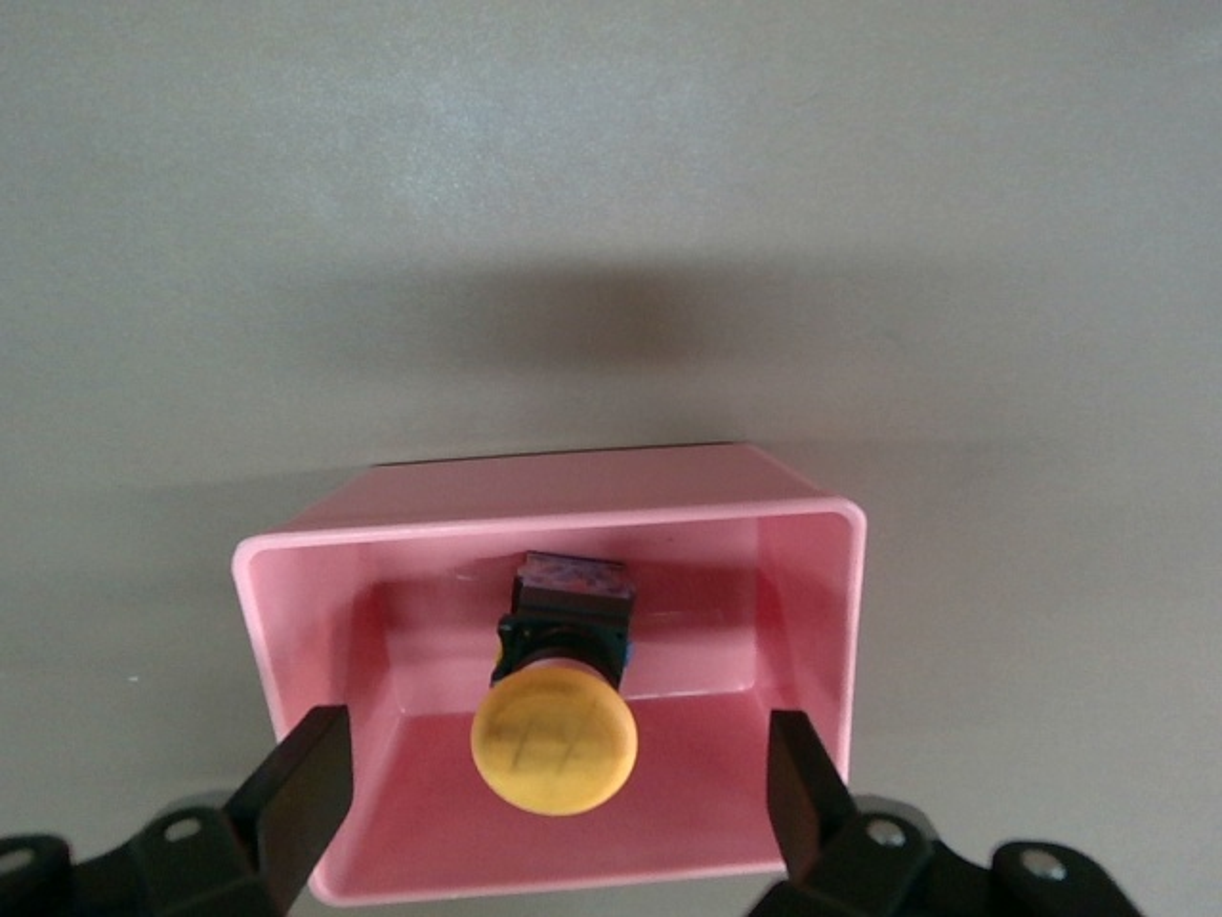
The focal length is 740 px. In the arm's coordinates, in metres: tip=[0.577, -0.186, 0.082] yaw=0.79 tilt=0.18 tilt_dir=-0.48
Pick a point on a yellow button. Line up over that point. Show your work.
Yellow button: pixel (556, 734)
Going straight down, the gripper lands at: (567, 720)
Offset right in the picture ≈ -0.002 m
Offset up in the picture ≈ -0.004 m
Picture right, in the arm's axes = (cos(yaw), sin(yaw)) = (cos(0.79), sin(0.79)) = (0.704, 0.710)
Picture up, in the arm's axes = (-sin(yaw), cos(yaw)) = (-0.710, 0.704)
Move = offset right × picture right + offset up × picture up = -0.002 × (0.704, 0.710) + (-0.004) × (-0.710, 0.704) = (0.001, -0.004) m
New position = tip + move = (0.577, -0.186) + (0.001, -0.004) = (0.578, -0.190) m
Length of the move = √(0.001² + (-0.004)²) = 0.004 m
Lined up already (within 0.02 m)? 0.004 < 0.02, so yes
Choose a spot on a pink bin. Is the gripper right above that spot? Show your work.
Pink bin: pixel (835, 612)
Going straight down, the gripper lands at: (567, 720)
Offset right in the picture ≈ 0.068 m
Offset up in the picture ≈ 0.014 m
Picture right, in the arm's axes = (cos(yaw), sin(yaw)) = (cos(0.79), sin(0.79)) = (0.704, 0.710)
Picture up, in the arm's axes = (-sin(yaw), cos(yaw)) = (-0.710, 0.704)
Move = offset right × picture right + offset up × picture up = 0.068 × (0.704, 0.710) + 0.014 × (-0.710, 0.704) = (0.038, 0.058) m
New position = tip + move = (0.577, -0.186) + (0.038, 0.058) = (0.615, -0.128) m
Length of the move = √(0.038² + 0.058²) = 0.069 m
Lined up (within 0.02 m)? 0.069 ≥ 0.02, so no
